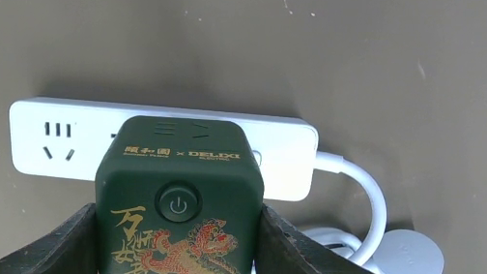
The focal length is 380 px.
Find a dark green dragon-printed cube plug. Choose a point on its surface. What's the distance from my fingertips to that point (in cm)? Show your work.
Where the fingertips would meet: at (178, 210), depth ≈ 14.9 cm
Dark green dragon-printed cube plug: at (181, 184), depth ≈ 11.9 cm
Forward = object depth - fingertip depth = 11.9 - 14.9 = -3.0 cm
Right of the fingertips ≈ 0.1 cm
Down from the fingertips ≈ -1.2 cm
Distance = sqrt(forward^2 + right^2 + down^2) = sqrt((-3.0)^2 + 0.1^2 + (-1.2)^2) = 3.2 cm
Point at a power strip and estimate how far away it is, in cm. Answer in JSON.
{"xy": [60, 137], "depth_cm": 21.7}
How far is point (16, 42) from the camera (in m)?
0.231
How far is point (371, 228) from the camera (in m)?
0.209
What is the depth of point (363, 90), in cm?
21.8
